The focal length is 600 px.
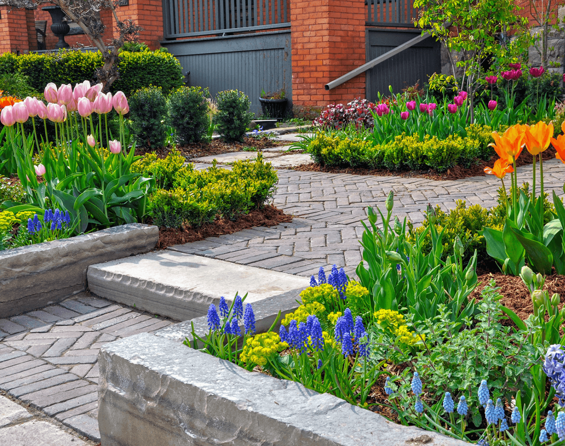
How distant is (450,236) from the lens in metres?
3.10

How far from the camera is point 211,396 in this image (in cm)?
183

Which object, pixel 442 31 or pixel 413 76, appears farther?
pixel 413 76

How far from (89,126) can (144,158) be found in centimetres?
457

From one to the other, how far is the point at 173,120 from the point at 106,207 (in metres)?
5.26

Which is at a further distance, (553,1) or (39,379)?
(553,1)

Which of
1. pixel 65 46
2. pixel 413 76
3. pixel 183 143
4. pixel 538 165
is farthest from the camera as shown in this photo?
pixel 65 46

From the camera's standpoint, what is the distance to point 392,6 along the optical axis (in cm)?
1315

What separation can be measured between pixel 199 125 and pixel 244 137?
110cm

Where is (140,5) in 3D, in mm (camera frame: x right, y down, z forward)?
(-3366, -5162, 14344)

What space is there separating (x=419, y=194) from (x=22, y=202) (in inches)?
146

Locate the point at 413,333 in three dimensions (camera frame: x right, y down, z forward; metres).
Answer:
(0.46, 0.39, 2.15)

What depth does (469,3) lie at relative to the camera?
27.5 feet

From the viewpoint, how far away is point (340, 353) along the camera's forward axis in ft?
6.86

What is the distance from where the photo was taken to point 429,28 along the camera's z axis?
13.5 metres

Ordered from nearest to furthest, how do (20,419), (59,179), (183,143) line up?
1. (20,419)
2. (59,179)
3. (183,143)

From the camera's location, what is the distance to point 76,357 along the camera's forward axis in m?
3.07

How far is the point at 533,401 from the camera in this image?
69.1 inches

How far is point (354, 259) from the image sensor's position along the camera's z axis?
403 cm

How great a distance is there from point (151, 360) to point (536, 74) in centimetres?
795

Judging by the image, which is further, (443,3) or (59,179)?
(443,3)

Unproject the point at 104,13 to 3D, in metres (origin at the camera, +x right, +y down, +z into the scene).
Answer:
(-5.15, -6.08, 17.48)

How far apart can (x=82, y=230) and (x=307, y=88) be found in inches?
346
